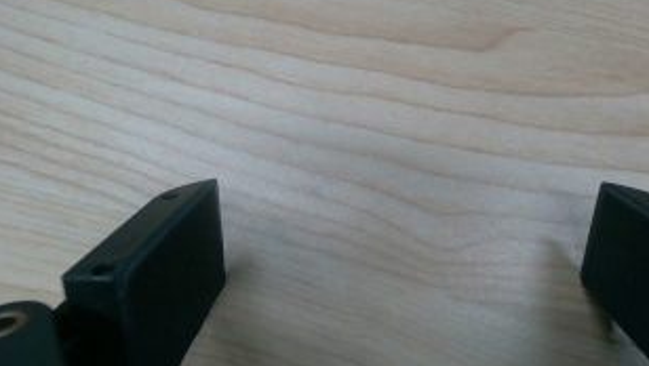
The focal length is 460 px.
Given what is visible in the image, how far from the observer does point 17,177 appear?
131mm

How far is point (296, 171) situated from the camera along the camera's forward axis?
12.3 cm

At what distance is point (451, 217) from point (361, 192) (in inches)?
0.96

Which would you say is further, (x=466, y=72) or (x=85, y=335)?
(x=466, y=72)

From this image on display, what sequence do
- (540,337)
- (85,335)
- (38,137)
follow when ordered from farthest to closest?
(38,137) → (540,337) → (85,335)

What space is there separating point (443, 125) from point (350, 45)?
37 mm

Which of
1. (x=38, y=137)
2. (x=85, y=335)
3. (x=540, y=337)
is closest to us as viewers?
(x=85, y=335)

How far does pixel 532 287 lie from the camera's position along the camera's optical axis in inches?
4.26

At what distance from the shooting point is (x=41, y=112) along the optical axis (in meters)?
0.135

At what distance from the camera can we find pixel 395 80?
13.0cm

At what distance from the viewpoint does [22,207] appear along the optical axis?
0.128 m

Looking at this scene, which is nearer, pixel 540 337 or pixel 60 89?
pixel 540 337

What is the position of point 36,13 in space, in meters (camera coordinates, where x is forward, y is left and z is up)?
(0.149, 0.089, 0.053)

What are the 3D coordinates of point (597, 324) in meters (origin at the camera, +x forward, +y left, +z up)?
(0.104, -0.065, -0.034)

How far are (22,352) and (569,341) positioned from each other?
10.6 centimetres

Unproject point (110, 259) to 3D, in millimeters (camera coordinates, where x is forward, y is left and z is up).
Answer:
(66, 30, -11)

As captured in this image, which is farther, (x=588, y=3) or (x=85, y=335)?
(x=588, y=3)

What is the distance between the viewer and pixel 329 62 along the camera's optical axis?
13.4 centimetres

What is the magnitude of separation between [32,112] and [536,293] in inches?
5.68

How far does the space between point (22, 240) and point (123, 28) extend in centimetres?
6.8

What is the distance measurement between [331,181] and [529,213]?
0.171ft

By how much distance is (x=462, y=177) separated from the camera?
11.8 cm

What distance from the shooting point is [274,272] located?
0.379 ft
